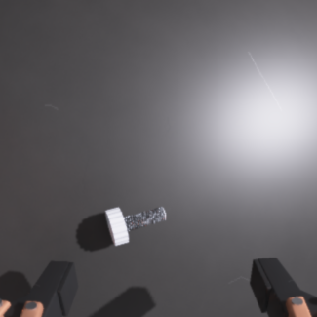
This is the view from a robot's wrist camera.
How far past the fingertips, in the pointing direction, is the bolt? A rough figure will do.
0.03 m

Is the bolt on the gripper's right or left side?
left

